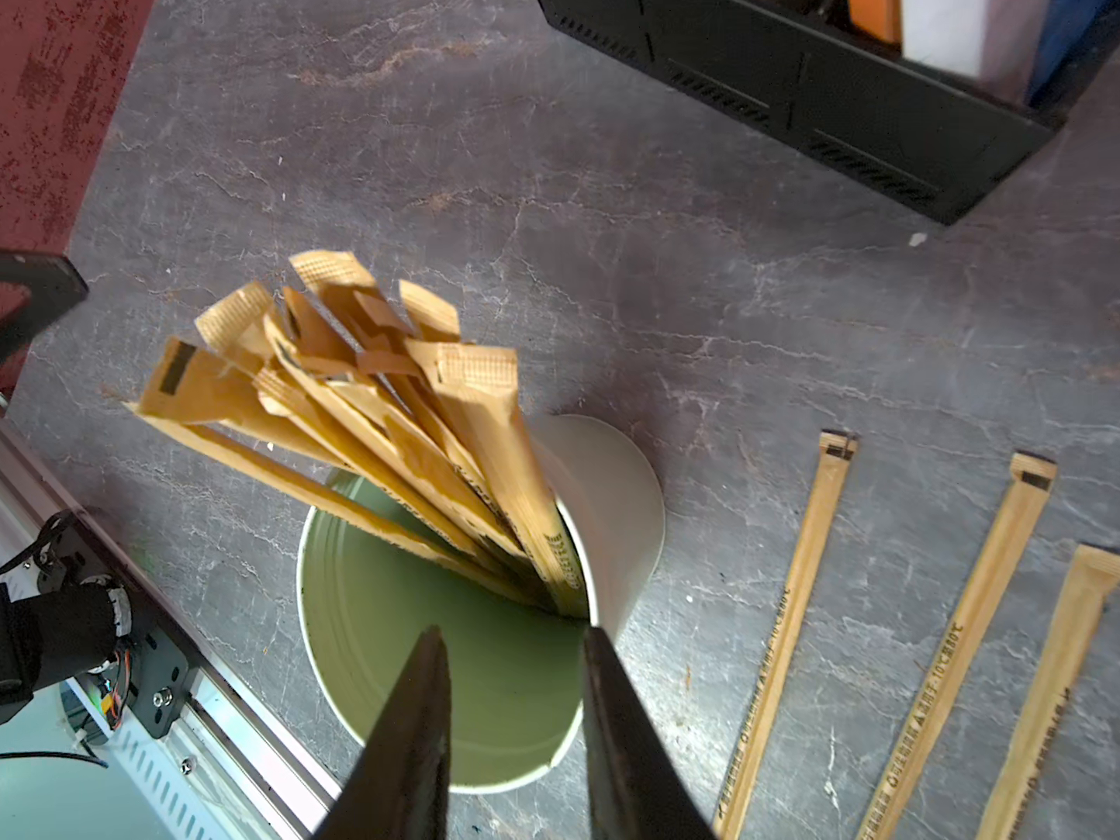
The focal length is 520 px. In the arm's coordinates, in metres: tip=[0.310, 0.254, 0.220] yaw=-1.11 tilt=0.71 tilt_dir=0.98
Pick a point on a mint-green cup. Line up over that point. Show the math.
Mint-green cup: pixel (375, 596)
Going straight down, the gripper lands at: (595, 593)
Error right in the image: about -0.093 m
Error up in the image: about -0.016 m
Image right, in the arm's axes = (cos(yaw), sin(yaw)) = (cos(-1.11), sin(-1.11)) = (0.445, -0.896)
Image up, in the arm's axes = (-sin(yaw), cos(yaw)) = (0.896, 0.445)
Move = error right * image right + error up * image up = -0.093 * (0.445, -0.896) + (-0.016) * (0.896, 0.445) = (-0.056, 0.076) m
Target = tip + move = (0.310, 0.254) + (-0.056, 0.076) = (0.254, 0.330) m
Distance to move = sqrt((-0.056)^2 + 0.076^2) = 0.094 m
Lined up to begin with (within 0.02 m)? 0.094 >= 0.02, so no
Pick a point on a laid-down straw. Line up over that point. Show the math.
Laid-down straw: pixel (328, 392)
Going straight down, the gripper lands at: (595, 593)
Error right in the image: about -0.040 m
Error up in the image: about 0.047 m
Image right, in the arm's axes = (cos(yaw), sin(yaw)) = (cos(-1.11), sin(-1.11)) = (0.445, -0.896)
Image up, in the arm's axes = (-sin(yaw), cos(yaw)) = (0.896, 0.445)
Move = error right * image right + error up * image up = -0.040 * (0.445, -0.896) + 0.047 * (0.896, 0.445) = (0.024, 0.057) m
Target = tip + move = (0.310, 0.254) + (0.024, 0.057) = (0.334, 0.311) m
Distance to move = sqrt(0.024^2 + 0.057^2) = 0.062 m
Lined up to begin with (within 0.02 m)? 0.062 >= 0.02, so no
